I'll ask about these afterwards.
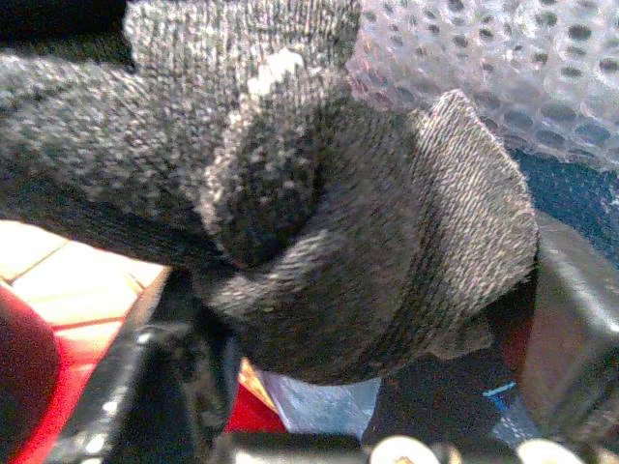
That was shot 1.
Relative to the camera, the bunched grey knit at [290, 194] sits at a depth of five centimetres.
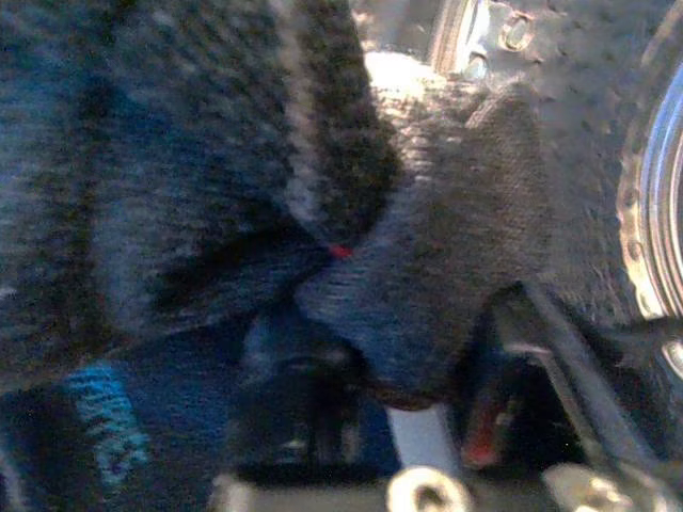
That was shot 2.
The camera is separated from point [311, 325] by six centimetres.
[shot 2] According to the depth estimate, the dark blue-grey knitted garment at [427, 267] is six centimetres from the camera.
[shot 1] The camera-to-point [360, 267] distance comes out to six centimetres.
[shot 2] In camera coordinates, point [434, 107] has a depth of six centimetres.
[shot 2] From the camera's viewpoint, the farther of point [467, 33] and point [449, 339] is point [467, 33].
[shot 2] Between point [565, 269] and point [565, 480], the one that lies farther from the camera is point [565, 269].
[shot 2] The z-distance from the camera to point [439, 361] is six centimetres.
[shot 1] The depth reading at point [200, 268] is six centimetres.
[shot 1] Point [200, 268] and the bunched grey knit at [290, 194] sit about two centimetres from each other.
